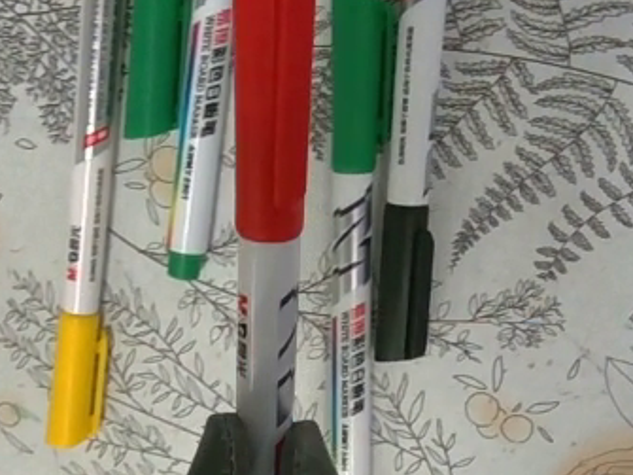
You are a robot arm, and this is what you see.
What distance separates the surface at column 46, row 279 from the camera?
Depth: 23 cm.
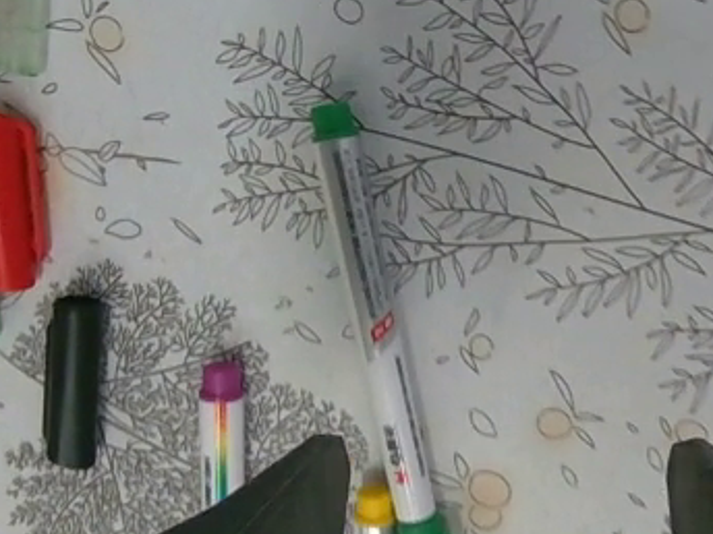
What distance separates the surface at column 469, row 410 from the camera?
Depth: 22 cm.
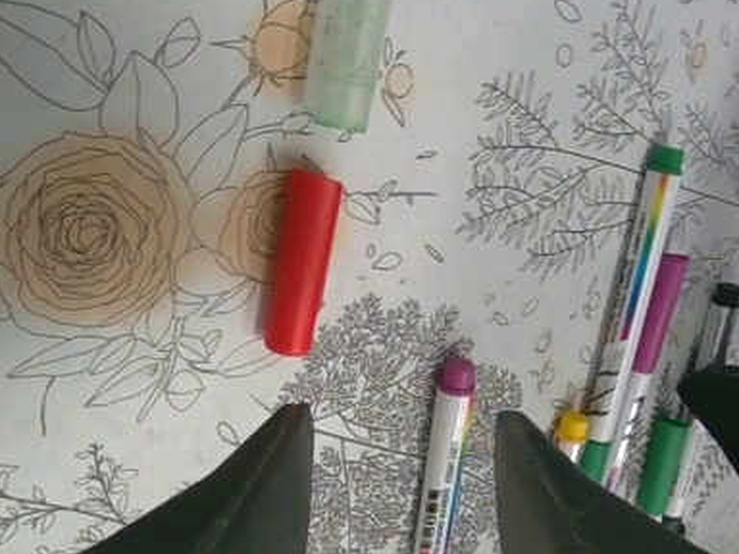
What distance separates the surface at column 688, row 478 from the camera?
Depth: 34 cm.
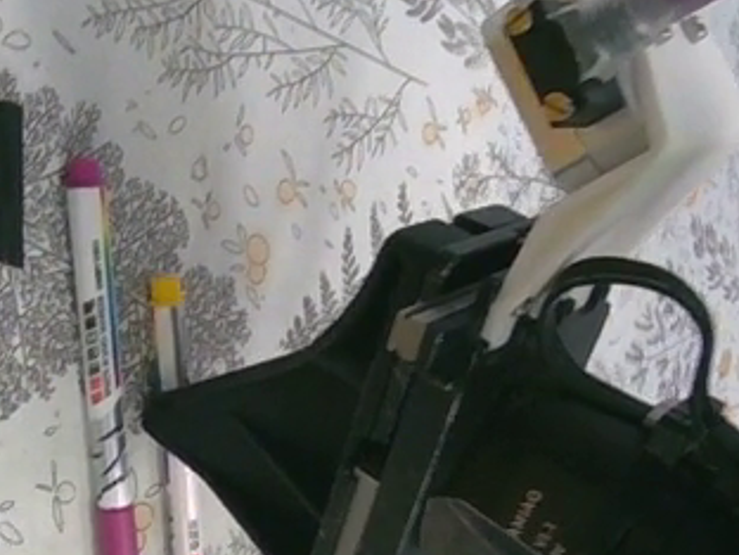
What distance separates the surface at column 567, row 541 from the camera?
Depth: 21 cm.
